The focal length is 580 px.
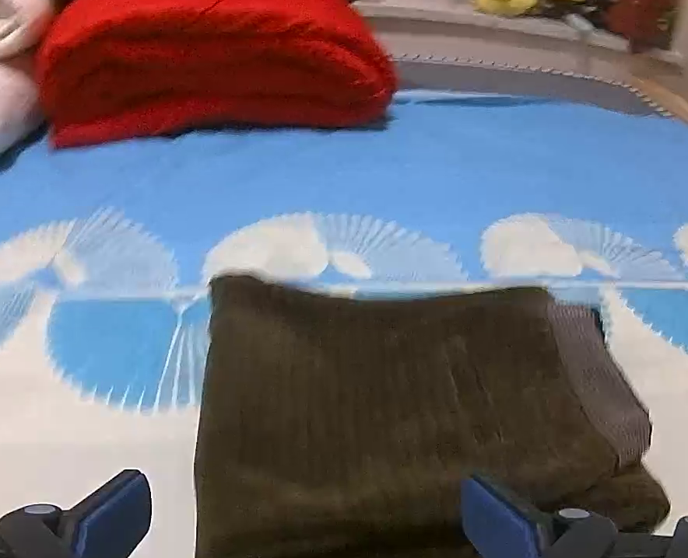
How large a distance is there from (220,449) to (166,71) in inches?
26.37

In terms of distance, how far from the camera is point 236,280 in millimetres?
470

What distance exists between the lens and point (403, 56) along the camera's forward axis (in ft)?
4.471

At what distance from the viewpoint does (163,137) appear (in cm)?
89.3

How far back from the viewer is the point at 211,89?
87.0 centimetres

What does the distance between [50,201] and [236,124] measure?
0.358 m

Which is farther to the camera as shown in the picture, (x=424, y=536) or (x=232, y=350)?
(x=232, y=350)

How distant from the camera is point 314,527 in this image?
293 mm

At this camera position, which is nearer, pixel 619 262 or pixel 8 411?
pixel 8 411

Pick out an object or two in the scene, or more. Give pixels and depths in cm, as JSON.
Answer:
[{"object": "dark olive corduroy pants", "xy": [394, 435], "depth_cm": 36.9}, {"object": "bed", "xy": [480, 169], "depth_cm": 85.4}, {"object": "red folded blanket", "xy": [208, 53], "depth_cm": 81.3}]

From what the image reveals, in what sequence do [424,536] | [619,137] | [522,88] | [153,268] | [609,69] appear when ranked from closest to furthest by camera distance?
[424,536], [153,268], [619,137], [522,88], [609,69]

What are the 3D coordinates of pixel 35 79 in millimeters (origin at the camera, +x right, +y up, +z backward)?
(-506, 349, -835)

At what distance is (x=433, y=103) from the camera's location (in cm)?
110.8

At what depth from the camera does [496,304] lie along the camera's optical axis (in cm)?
45.4

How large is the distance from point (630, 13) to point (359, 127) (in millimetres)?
1019

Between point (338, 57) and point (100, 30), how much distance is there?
1.186 ft

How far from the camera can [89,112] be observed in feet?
2.788

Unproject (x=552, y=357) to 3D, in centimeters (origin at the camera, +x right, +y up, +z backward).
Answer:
(15.5, -5.5, -40.6)
